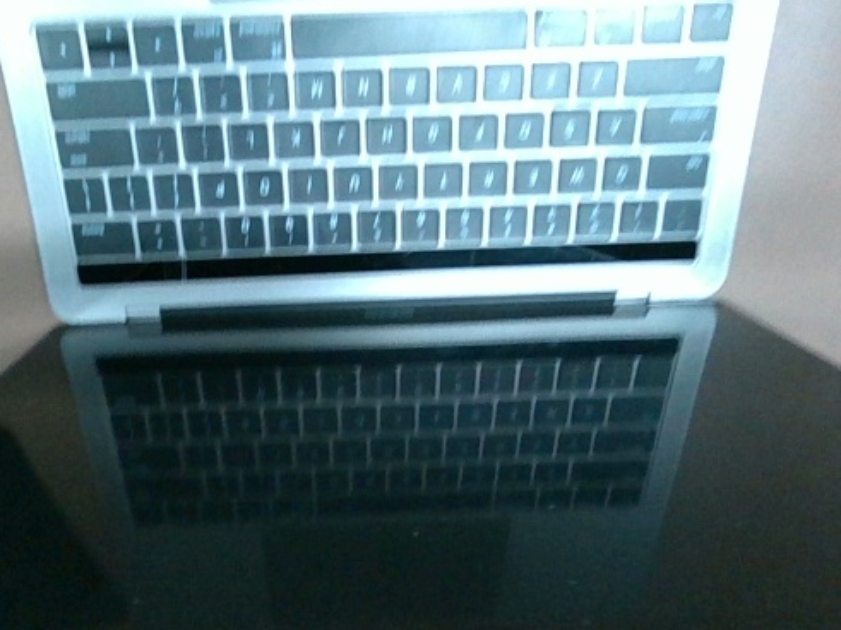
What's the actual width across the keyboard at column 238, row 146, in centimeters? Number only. 9.8
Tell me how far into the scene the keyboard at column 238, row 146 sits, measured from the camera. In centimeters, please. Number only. 27.1
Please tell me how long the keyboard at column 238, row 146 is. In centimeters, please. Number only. 26.9
